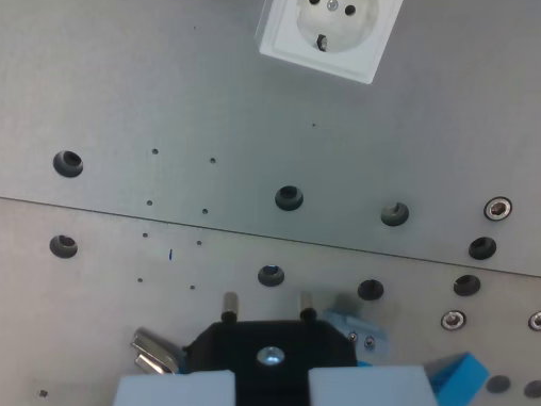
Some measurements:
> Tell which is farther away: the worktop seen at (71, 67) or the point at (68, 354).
the point at (68, 354)
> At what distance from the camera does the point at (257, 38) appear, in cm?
36.6 cm
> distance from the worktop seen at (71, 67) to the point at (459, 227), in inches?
10.3 in
